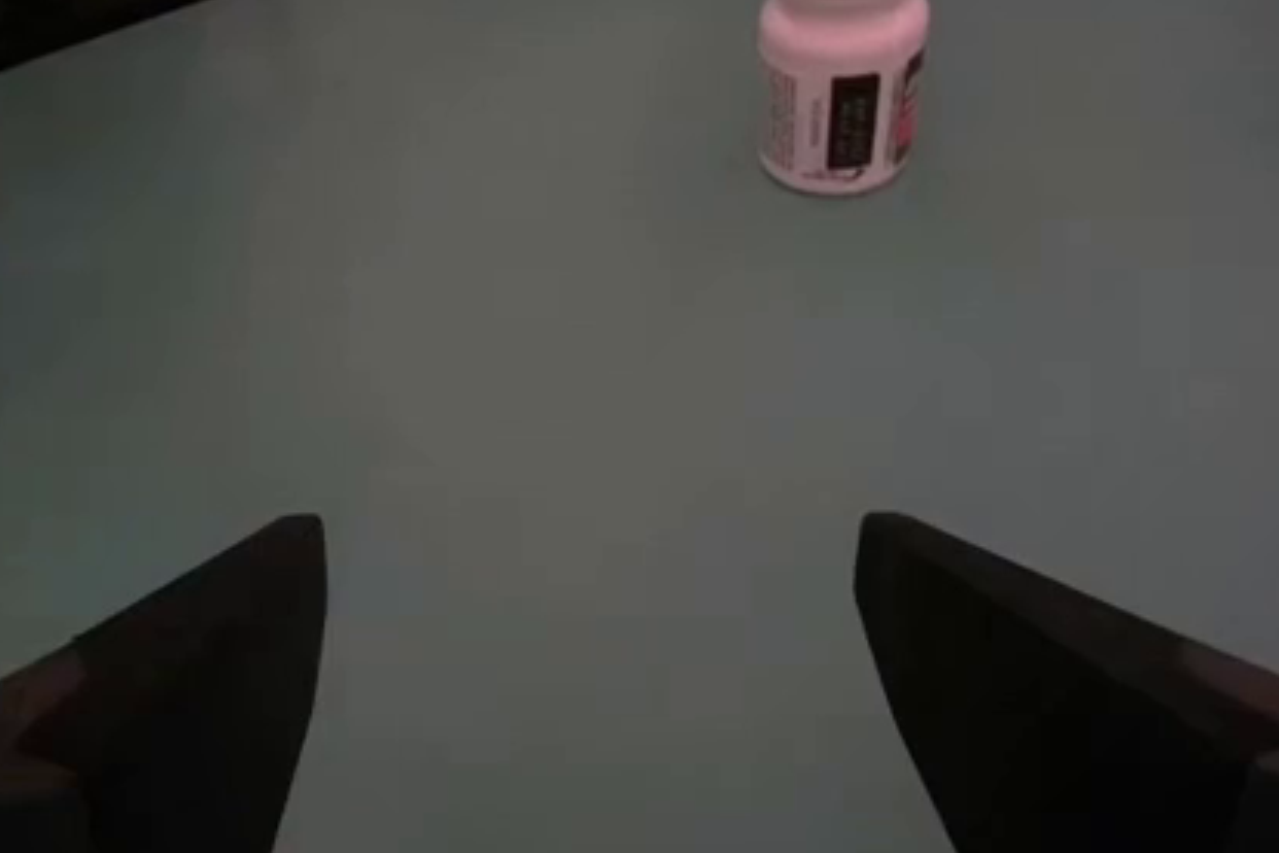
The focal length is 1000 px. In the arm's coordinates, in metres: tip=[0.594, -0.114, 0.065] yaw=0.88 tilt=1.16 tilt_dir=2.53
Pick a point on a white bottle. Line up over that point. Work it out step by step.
White bottle: at (851, 13)
Going straight down, the gripper lands at: (645, 786)
Gap right in the image ≈ 0.057 m
Gap up in the image ≈ 0.127 m
Image right, in the arm's axes = (cos(yaw), sin(yaw)) = (cos(0.88), sin(0.88)) = (0.637, 0.771)
Image up, in the arm's axes = (-sin(yaw), cos(yaw)) = (-0.771, 0.637)
Move = gap right * image right + gap up * image up = 0.057 * (0.637, 0.771) + 0.127 * (-0.771, 0.637) = (-0.062, 0.125) m
New position = tip + move = (0.594, -0.114) + (-0.062, 0.125) = (0.532, 0.011) m
Distance to move = sqrt((-0.062)^2 + 0.125^2) = 0.140 m
Lined up to begin with (within 0.02 m)? 0.140 >= 0.02, so no
